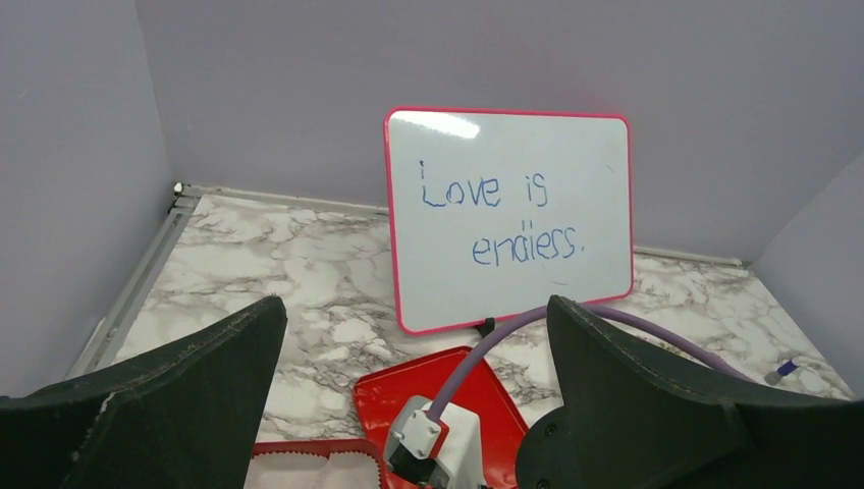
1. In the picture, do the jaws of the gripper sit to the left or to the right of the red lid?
right
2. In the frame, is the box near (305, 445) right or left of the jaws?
left
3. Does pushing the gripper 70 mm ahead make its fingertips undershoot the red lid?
yes
